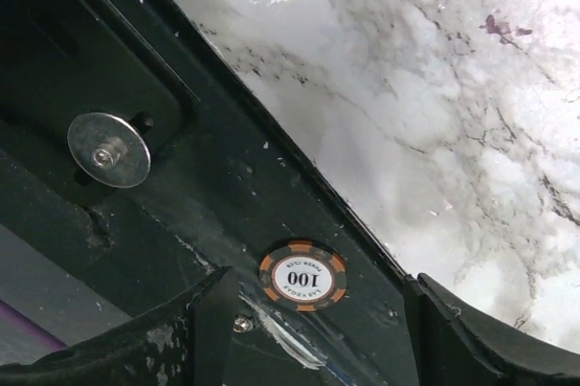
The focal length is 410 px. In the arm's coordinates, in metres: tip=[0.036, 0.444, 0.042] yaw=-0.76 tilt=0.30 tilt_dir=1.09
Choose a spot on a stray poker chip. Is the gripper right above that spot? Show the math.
Stray poker chip: at (304, 274)
Going straight down, the gripper lands at: (330, 238)
Gap right in the picture: about -0.012 m
Gap up in the picture: about -0.020 m
Picture right, in the arm's axes = (cos(yaw), sin(yaw)) = (cos(-0.76), sin(-0.76)) = (0.725, -0.689)
Picture up, in the arm's axes = (-sin(yaw), cos(yaw)) = (0.689, 0.725)
Move = gap right * picture right + gap up * picture up = -0.012 * (0.725, -0.689) + (-0.020) * (0.689, 0.725) = (-0.022, -0.006) m
Target = tip + move = (0.036, 0.444) + (-0.022, -0.006) = (0.014, 0.438) m
Distance to move = sqrt((-0.022)^2 + (-0.006)^2) = 0.023 m
Lined up (within 0.02 m)? 0.023 >= 0.02, so no
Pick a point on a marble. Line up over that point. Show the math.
Marble: at (477, 112)
Going straight down, the gripper lands at: (330, 238)
Gap right in the picture: about 0.052 m
Gap up in the picture: about 0.055 m
Picture right, in the arm's axes = (cos(yaw), sin(yaw)) = (cos(-0.76), sin(-0.76)) = (0.725, -0.689)
Picture up, in the arm's axes = (-sin(yaw), cos(yaw)) = (0.689, 0.725)
Move = gap right * picture right + gap up * picture up = 0.052 * (0.725, -0.689) + 0.055 * (0.689, 0.725) = (0.076, 0.004) m
Target = tip + move = (0.036, 0.444) + (0.076, 0.004) = (0.112, 0.448) m
Distance to move = sqrt(0.076^2 + 0.004^2) = 0.076 m
Lined up to begin with (within 0.02 m)? 0.076 >= 0.02, so no
